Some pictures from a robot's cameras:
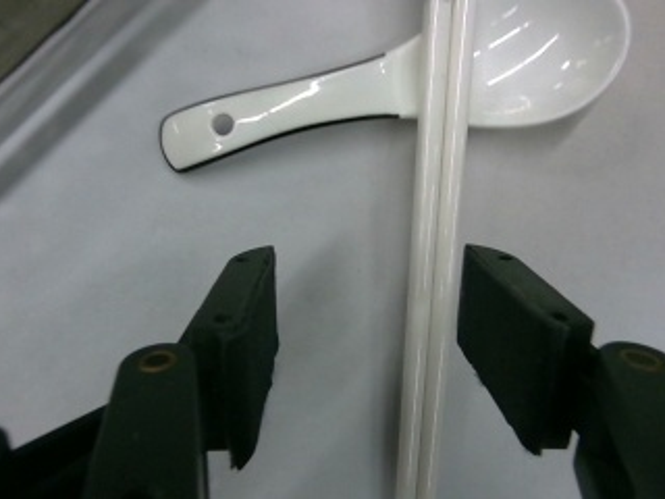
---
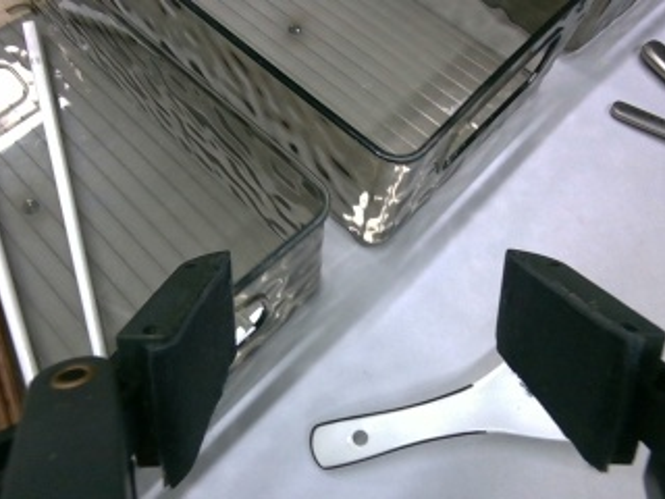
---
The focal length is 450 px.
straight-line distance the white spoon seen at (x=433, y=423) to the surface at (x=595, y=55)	24 cm
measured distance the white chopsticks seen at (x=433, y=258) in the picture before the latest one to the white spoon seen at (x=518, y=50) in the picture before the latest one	7 cm
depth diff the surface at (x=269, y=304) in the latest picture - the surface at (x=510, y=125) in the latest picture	-9 cm
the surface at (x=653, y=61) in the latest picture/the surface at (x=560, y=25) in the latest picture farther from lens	the surface at (x=653, y=61) in the latest picture
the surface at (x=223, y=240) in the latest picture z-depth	21 cm
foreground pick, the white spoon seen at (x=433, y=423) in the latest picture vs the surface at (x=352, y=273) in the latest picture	the white spoon seen at (x=433, y=423) in the latest picture
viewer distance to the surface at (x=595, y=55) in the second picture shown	27 cm
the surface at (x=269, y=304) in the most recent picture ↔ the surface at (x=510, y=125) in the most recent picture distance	17 cm
